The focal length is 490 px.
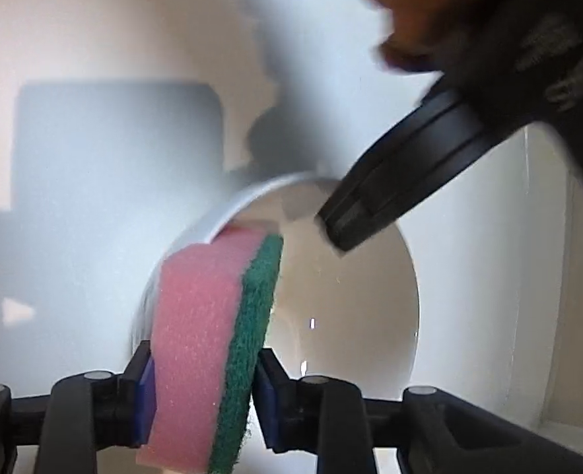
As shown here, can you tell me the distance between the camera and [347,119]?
33.2 cm

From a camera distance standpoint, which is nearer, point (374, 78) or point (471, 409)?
point (471, 409)

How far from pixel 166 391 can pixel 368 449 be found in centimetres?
6.2

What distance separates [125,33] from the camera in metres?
0.231

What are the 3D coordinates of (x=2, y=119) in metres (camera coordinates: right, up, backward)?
(-0.130, 0.056, -0.194)

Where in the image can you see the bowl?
(344, 312)

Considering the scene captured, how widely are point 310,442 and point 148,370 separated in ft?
0.136

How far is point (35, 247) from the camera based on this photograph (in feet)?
0.681

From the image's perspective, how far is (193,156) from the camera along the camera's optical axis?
0.850 ft

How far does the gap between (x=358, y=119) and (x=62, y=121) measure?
0.202 meters

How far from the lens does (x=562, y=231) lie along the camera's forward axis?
47.7 cm

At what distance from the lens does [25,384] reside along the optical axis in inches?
8.06

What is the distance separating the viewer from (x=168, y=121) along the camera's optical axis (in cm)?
24.9

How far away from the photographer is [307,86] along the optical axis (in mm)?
308

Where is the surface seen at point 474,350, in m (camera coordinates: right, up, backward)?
(0.181, -0.108, -0.453)

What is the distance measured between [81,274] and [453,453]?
0.200 meters

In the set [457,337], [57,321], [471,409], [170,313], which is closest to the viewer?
[471,409]

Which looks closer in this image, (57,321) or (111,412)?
(111,412)
